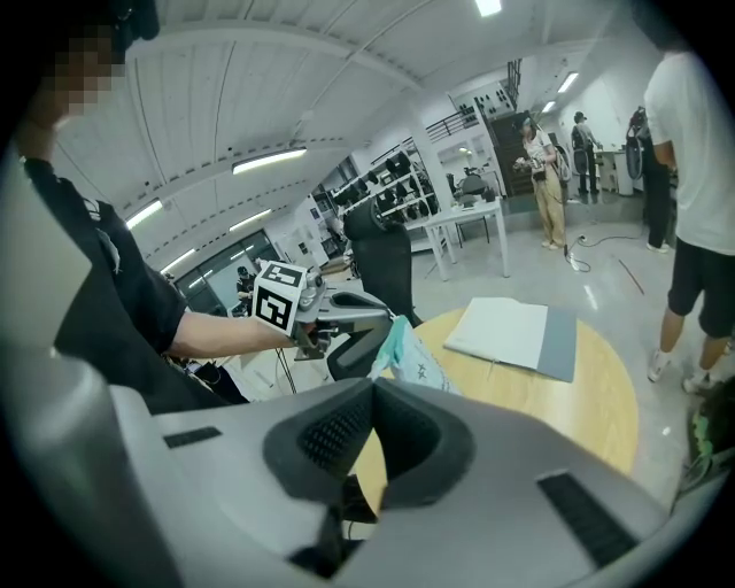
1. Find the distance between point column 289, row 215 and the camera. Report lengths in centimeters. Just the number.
542.1
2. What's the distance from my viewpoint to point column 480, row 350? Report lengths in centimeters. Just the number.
36.4
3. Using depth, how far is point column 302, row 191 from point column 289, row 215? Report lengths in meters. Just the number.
0.964
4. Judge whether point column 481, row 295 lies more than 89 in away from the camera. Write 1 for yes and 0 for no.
0
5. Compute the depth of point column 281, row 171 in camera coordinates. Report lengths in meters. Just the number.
3.243
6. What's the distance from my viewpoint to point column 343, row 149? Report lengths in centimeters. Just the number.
338.7
